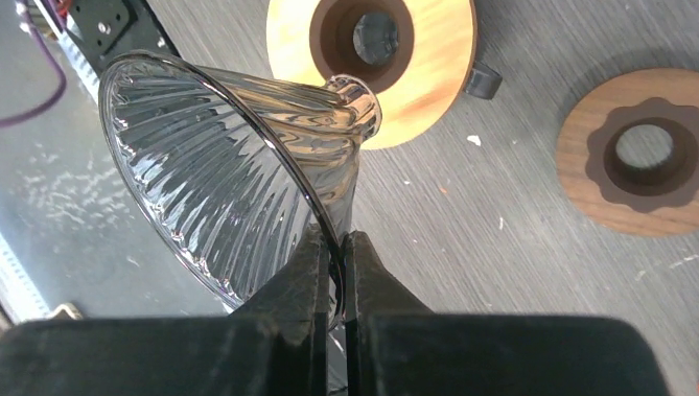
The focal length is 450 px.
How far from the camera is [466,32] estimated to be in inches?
8.42

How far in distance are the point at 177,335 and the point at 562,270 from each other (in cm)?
33.9

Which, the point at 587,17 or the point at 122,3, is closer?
the point at 587,17

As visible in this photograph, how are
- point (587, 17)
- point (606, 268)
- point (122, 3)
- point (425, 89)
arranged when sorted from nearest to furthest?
point (425, 89) → point (587, 17) → point (606, 268) → point (122, 3)

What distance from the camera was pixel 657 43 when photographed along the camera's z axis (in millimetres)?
259

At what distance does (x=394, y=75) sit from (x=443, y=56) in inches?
1.08

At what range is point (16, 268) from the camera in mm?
663

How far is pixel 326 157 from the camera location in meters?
0.135

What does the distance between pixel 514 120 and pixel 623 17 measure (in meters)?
0.086

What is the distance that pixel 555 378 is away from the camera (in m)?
0.032

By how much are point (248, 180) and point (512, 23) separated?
0.681 ft

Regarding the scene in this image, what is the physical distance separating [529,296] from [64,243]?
22.26 inches

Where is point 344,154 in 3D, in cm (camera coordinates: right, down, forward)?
(-0.2, -1.4, 14.8)

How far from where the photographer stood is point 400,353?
0.109ft

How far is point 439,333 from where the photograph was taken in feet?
0.111

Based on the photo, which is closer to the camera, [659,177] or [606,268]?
[659,177]

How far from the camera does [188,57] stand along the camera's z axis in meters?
0.412

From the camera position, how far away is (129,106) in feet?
0.510

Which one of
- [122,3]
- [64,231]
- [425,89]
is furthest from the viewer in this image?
[64,231]

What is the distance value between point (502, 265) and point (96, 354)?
1.124 feet

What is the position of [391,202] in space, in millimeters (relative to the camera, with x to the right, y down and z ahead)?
(34, 3, 369)

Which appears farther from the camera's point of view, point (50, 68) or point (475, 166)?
point (50, 68)

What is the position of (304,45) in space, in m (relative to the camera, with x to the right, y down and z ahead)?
(-0.025, -0.086, 0.253)
